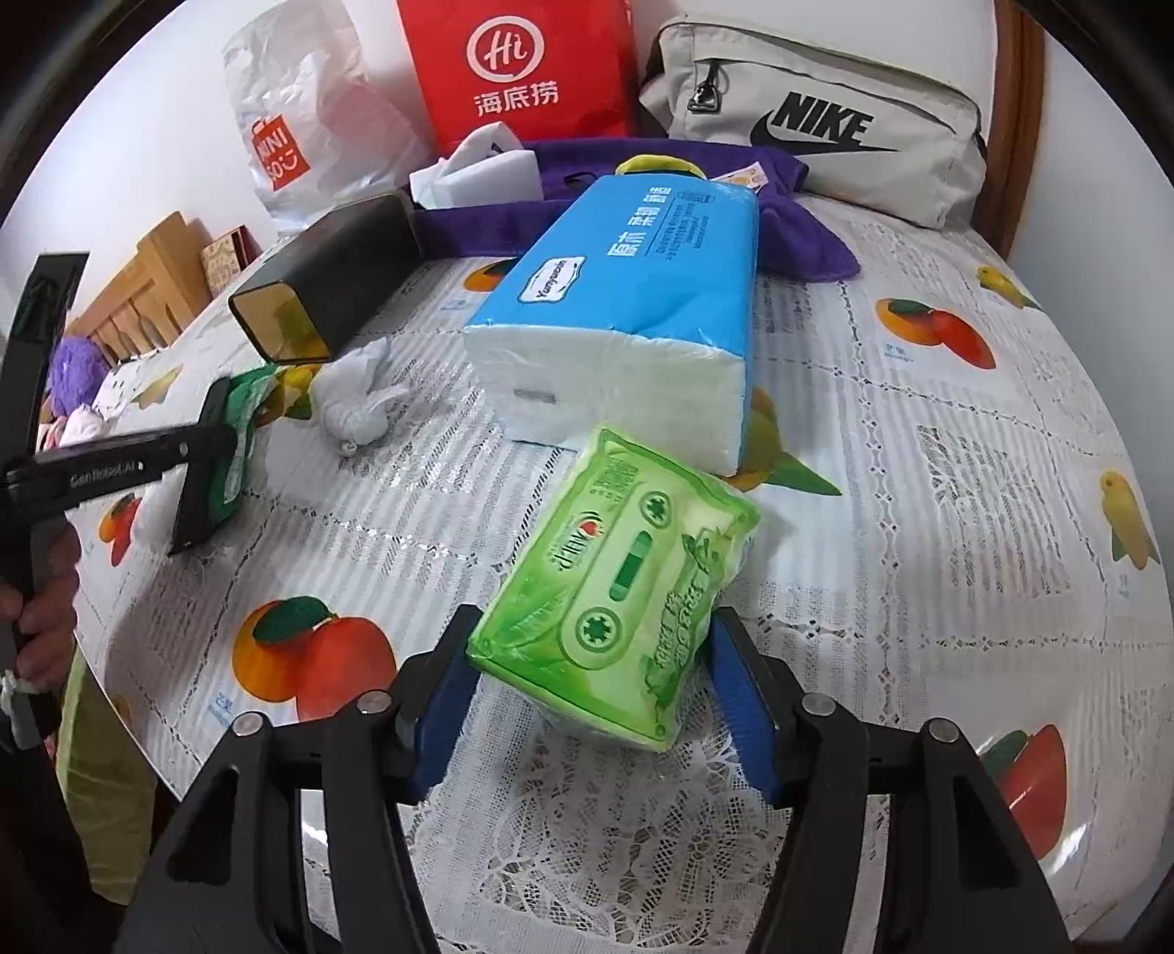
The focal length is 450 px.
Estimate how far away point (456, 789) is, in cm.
10.3
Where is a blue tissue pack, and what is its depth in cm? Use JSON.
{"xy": [621, 323], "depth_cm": 11.8}
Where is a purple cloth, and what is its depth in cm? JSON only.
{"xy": [797, 246], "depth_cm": 20.8}
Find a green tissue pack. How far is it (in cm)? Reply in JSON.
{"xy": [596, 624], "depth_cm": 9.7}
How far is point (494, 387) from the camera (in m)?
0.15
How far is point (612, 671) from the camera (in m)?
0.09
